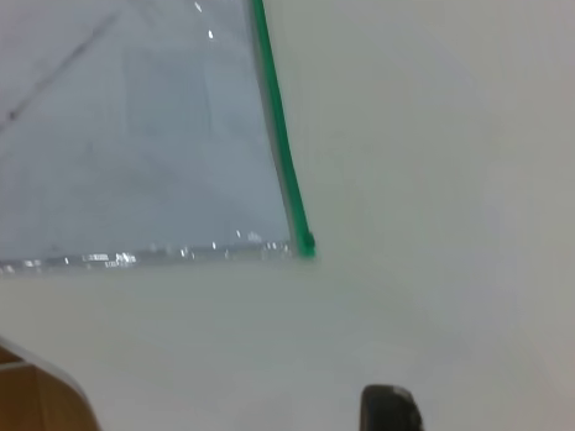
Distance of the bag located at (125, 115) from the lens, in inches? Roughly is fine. Approx. 23 in.
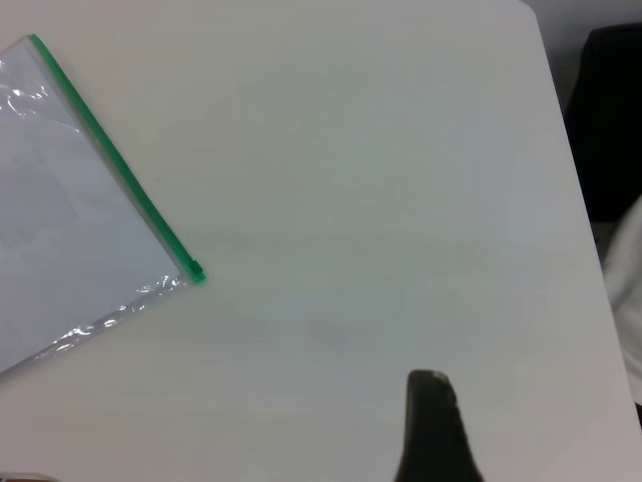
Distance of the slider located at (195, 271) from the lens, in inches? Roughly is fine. Approx. 21 in.
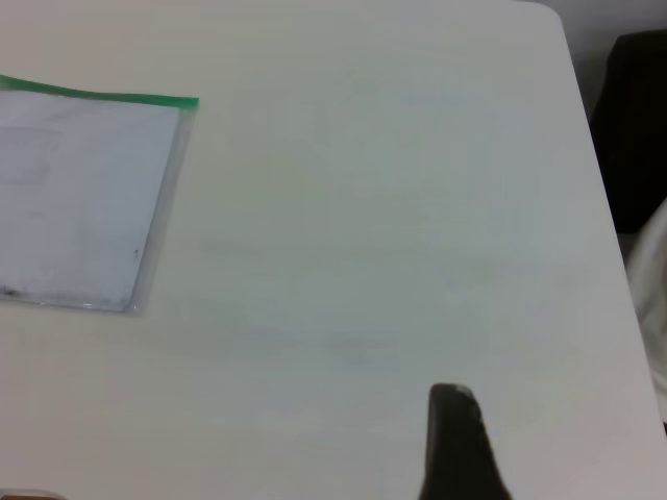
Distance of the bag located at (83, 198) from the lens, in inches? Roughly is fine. Approx. 22 in.
